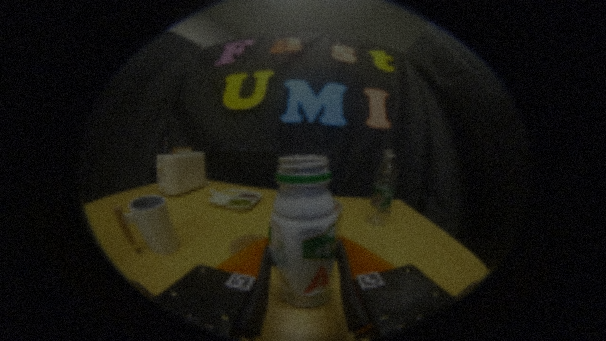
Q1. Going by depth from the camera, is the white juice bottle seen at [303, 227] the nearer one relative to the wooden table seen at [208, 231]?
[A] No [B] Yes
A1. [B] Yes

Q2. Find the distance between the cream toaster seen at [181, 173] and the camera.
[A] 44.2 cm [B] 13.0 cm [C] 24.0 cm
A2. [A] 44.2 cm

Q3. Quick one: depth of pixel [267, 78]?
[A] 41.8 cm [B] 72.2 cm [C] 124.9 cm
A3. [B] 72.2 cm

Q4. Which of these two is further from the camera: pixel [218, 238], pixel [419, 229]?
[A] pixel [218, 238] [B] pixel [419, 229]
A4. [B] pixel [419, 229]

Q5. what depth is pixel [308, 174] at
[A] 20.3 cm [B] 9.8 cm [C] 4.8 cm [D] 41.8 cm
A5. [B] 9.8 cm

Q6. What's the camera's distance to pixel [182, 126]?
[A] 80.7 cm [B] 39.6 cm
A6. [A] 80.7 cm

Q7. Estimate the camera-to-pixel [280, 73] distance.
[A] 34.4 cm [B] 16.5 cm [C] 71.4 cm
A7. [C] 71.4 cm

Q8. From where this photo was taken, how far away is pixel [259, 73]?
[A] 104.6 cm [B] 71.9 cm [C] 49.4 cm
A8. [B] 71.9 cm

